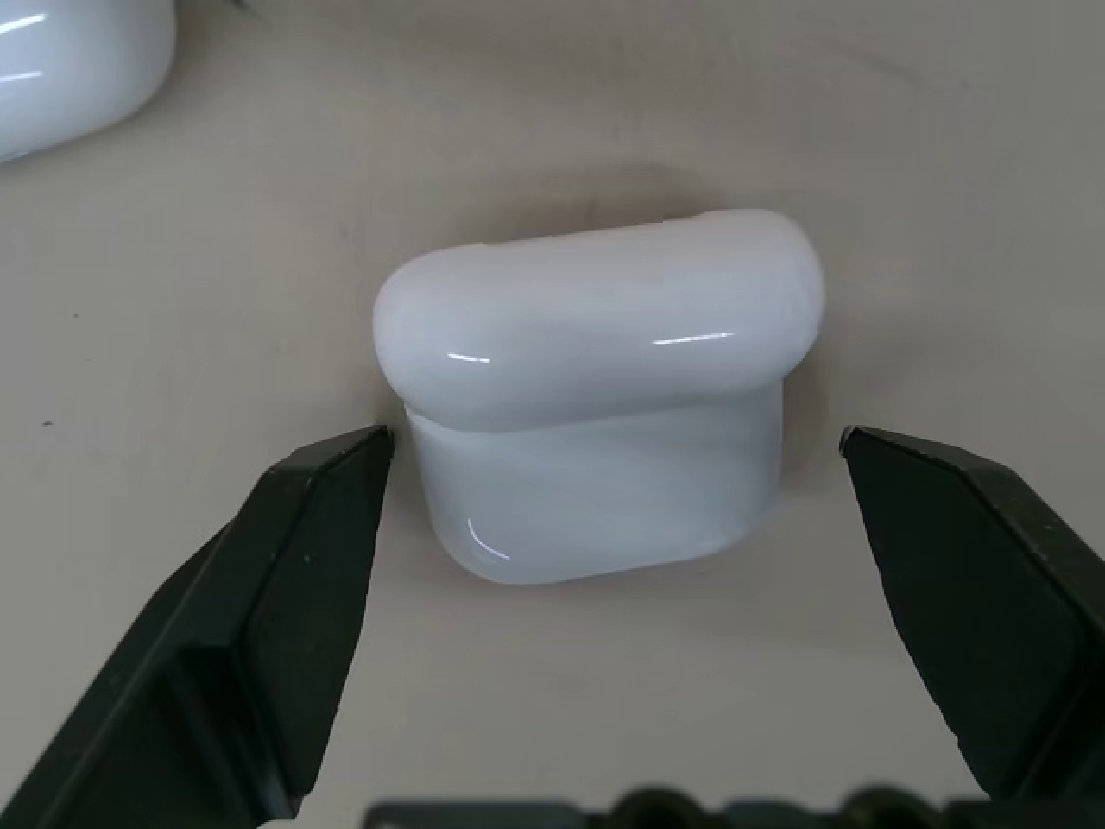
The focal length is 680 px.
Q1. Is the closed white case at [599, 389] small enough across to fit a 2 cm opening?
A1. No.

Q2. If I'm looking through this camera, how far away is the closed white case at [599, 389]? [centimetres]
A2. 8.0 cm from the camera.

